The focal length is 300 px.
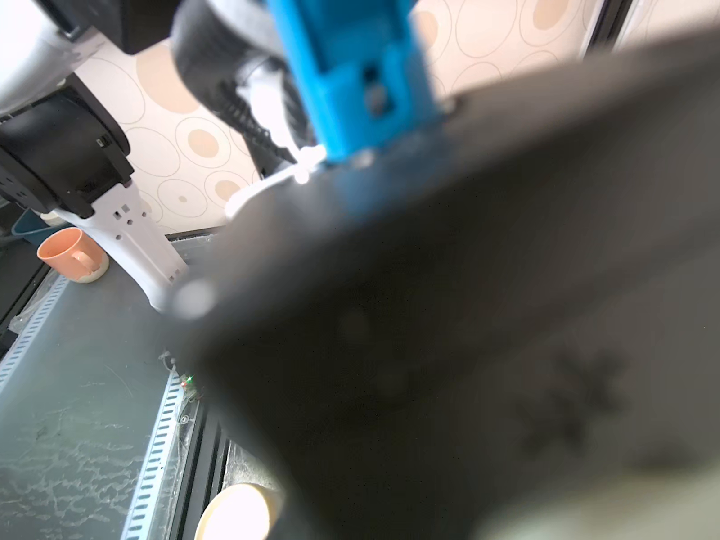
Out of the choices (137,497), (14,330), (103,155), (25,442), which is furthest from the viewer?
(14,330)

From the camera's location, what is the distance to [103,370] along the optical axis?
569mm

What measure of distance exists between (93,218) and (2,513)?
0.483 meters

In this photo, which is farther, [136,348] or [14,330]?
[14,330]

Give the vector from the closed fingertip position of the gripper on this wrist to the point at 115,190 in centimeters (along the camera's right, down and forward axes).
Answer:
(-24.8, -12.5, 21.0)

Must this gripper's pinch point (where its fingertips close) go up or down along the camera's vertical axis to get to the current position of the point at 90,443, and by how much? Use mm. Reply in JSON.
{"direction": "down", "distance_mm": 211}

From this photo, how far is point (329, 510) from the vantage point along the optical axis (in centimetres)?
3.7

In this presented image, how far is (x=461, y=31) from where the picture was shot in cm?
52.4

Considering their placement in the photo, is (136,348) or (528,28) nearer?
(528,28)

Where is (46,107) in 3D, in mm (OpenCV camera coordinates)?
(-260, -125, 250)

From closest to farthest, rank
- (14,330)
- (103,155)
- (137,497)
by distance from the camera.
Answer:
1. (103,155)
2. (137,497)
3. (14,330)

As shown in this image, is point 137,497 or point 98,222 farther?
point 137,497

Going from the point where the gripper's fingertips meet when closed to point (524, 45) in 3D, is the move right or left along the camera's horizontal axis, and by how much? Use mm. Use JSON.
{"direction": "right", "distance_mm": 303}

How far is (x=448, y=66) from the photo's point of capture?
0.563 metres

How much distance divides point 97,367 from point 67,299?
9.17 inches

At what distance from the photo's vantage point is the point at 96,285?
2.315ft

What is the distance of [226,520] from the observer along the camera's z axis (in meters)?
0.319

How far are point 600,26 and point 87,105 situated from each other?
2.494 feet

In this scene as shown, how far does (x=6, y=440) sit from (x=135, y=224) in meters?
0.496

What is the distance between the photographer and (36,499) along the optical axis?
451mm

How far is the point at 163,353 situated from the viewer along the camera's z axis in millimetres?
575

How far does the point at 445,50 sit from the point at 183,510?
800 mm

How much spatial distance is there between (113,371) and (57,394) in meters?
0.097

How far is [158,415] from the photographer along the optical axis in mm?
504

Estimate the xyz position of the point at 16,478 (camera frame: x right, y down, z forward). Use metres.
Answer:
(-0.533, 0.302, 0.472)

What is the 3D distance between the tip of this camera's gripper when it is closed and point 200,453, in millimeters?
489

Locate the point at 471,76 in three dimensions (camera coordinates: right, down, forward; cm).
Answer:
(21.6, -34.8, 58.0)
